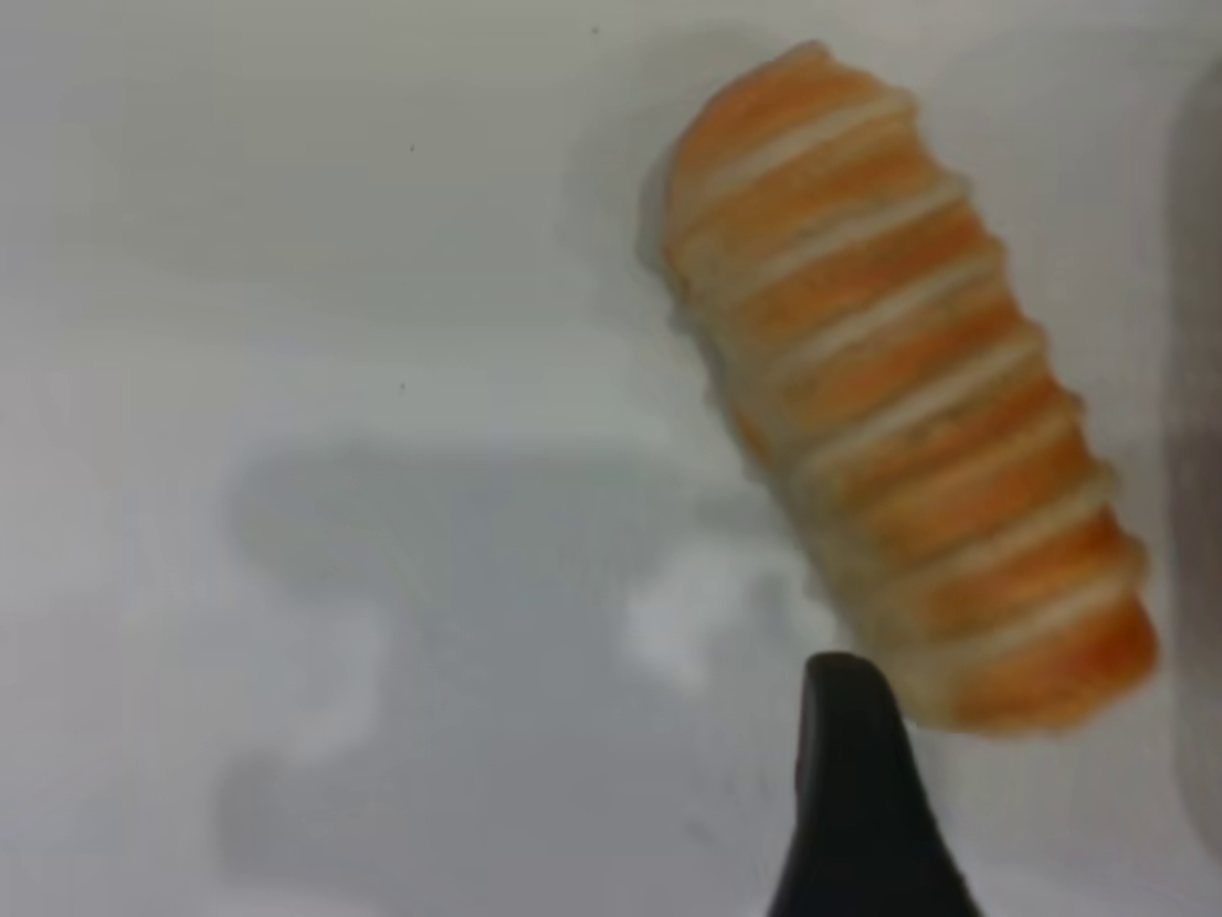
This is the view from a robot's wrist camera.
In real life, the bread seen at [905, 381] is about 5.6 inches long.
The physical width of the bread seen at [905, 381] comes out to 2.5 inches.
